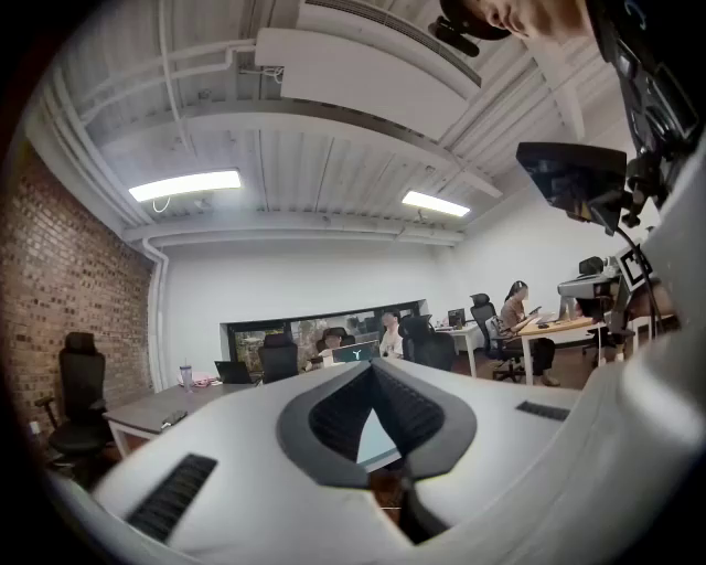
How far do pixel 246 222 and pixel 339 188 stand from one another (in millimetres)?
1243

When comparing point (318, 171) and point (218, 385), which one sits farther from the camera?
point (318, 171)

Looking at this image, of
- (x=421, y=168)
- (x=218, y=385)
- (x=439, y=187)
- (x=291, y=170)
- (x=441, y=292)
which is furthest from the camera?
(x=441, y=292)

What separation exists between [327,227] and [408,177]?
1.303 metres

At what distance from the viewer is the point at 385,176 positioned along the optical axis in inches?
76.92

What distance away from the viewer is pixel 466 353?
2652 millimetres

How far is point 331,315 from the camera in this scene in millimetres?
2591

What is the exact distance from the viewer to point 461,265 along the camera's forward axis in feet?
10.071

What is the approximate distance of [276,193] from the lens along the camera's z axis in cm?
189.6

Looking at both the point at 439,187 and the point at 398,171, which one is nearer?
the point at 398,171

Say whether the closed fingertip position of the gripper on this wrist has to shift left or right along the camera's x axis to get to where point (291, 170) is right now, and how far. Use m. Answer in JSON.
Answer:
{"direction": "left", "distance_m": 0.784}

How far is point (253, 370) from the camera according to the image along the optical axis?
6.567 ft

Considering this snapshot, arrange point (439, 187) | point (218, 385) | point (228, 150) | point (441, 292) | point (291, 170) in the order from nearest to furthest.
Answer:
point (218, 385), point (228, 150), point (291, 170), point (439, 187), point (441, 292)

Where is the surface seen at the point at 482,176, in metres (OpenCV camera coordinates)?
(1.769, -1.499, 1.847)

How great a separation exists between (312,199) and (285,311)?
1.626 meters

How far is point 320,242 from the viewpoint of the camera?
264.8cm

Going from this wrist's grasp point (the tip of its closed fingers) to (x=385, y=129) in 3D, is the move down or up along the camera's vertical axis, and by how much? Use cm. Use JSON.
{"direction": "up", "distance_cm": 139.6}

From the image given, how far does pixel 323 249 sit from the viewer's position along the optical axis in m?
2.638

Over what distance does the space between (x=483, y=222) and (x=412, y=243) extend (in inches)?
57.85

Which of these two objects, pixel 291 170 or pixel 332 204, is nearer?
pixel 291 170

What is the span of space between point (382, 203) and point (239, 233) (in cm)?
208.2

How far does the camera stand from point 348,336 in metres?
2.050

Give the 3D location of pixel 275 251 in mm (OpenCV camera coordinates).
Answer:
(-1281, -436, 2343)

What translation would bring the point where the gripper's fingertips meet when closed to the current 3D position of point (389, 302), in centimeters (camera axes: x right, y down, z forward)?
(51.4, 34.9, 272.8)

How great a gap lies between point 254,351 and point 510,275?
4218 mm

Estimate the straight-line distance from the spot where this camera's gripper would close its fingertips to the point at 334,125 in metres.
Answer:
1.553

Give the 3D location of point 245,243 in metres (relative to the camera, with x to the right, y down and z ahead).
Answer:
(-1.723, -0.550, 2.194)
